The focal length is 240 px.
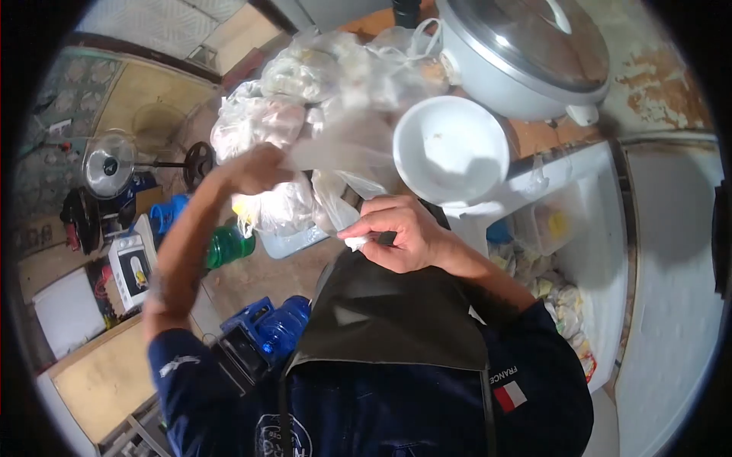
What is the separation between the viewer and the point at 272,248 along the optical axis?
0.70m

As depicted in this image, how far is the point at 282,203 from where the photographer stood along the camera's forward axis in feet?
1.83

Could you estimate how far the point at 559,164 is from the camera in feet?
1.54

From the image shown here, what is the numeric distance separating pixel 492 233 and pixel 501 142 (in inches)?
21.97

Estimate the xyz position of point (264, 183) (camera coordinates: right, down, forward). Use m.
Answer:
(-0.149, -0.079, 0.301)

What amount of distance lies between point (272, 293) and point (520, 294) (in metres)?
1.66

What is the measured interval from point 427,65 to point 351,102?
217mm

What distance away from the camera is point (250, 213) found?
578 millimetres

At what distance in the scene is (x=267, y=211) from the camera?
577 millimetres

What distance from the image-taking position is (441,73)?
0.47 m

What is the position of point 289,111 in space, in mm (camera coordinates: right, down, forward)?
(-192, -304, 479)

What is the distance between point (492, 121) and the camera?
1.472 feet

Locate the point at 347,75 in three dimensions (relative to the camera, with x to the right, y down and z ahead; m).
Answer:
(-0.058, -0.408, 0.481)

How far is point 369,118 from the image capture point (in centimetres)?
51.3

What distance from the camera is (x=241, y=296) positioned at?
169.3cm

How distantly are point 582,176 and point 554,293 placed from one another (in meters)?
0.63

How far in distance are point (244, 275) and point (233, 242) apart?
1.133 ft
